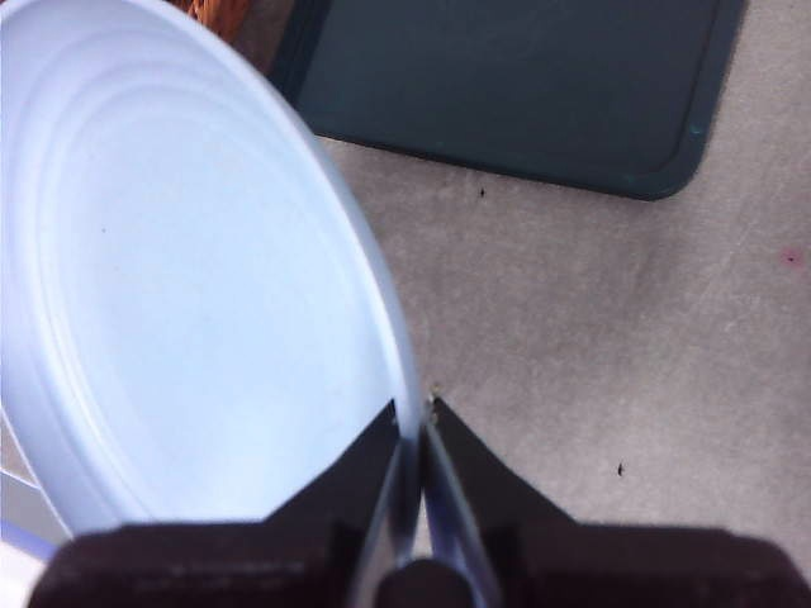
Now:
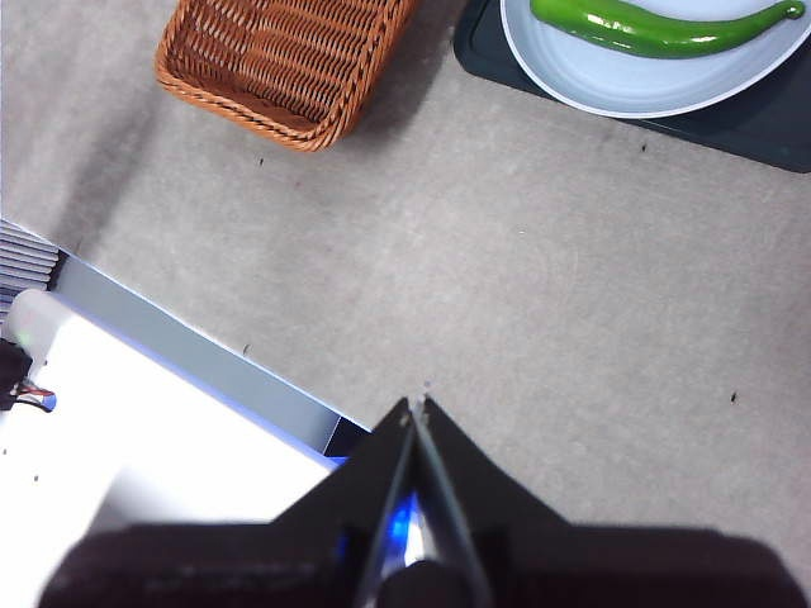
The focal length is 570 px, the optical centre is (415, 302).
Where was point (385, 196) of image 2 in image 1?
hidden
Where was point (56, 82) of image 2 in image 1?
out of view
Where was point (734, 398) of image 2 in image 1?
[620, 470]
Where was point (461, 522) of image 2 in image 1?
on the gripper
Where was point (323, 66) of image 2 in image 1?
hidden
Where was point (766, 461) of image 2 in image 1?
hidden
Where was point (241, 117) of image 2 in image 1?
hidden
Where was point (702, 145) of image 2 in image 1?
[543, 182]
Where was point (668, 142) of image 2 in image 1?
[506, 183]
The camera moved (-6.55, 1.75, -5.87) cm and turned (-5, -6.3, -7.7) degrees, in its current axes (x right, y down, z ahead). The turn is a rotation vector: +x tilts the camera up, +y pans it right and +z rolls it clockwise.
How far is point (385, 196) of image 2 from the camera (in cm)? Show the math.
Match in image 1: hidden, so can't triangulate
Estimated depth ≈ 44.1 cm
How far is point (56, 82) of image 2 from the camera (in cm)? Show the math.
Match in image 1: out of view, so can't triangulate
Estimated depth ≈ 60.0 cm
